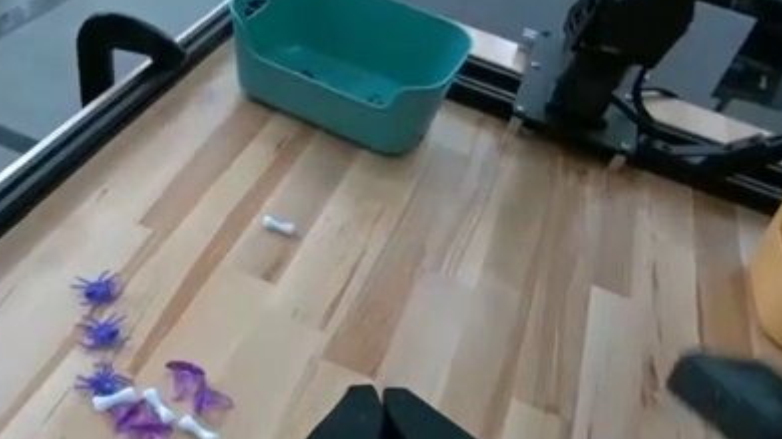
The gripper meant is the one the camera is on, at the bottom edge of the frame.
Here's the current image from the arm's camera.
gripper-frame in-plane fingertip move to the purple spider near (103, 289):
16 cm left / 8 cm down
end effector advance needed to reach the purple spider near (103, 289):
31 cm
